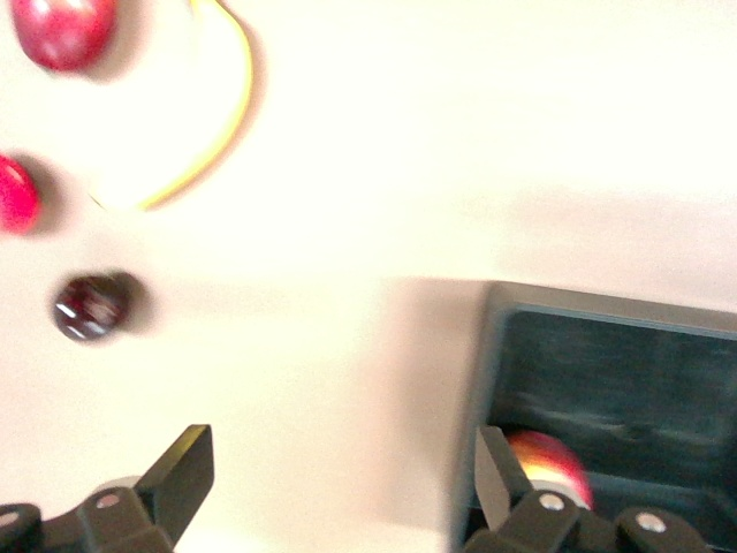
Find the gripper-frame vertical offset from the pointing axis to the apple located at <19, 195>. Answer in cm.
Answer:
Move the gripper 11.5 centimetres up.
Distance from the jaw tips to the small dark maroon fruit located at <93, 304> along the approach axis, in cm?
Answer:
Around 20.2 centimetres forward.
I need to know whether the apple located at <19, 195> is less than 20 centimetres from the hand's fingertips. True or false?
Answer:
False.
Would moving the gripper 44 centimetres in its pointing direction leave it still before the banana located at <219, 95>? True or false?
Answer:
False.
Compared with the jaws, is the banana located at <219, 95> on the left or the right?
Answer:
Left, I think.
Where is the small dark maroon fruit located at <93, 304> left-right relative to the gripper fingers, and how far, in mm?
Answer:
Should be 219 millimetres to the left.
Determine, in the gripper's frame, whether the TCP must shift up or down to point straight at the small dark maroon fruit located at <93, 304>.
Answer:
It's up in the gripper's frame.
